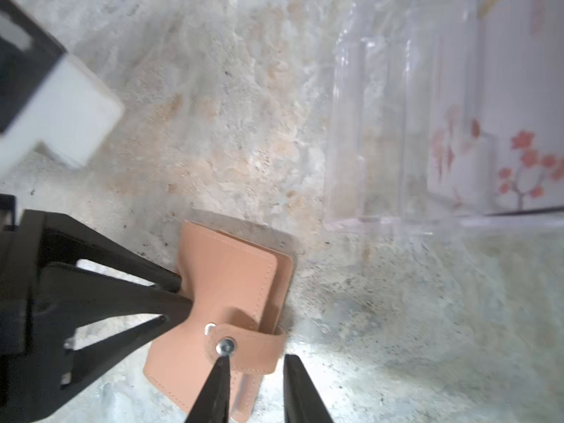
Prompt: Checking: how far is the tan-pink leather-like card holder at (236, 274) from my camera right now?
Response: Maybe 14.5 cm.

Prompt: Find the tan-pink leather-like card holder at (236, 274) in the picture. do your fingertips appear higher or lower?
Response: In the picture, the fingertips appear lower than the tan-pink leather-like card holder at (236, 274).

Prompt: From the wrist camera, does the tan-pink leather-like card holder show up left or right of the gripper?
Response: Left for the tan-pink leather-like card holder.

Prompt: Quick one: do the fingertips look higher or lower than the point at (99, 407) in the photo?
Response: The fingertips are higher in the photo.

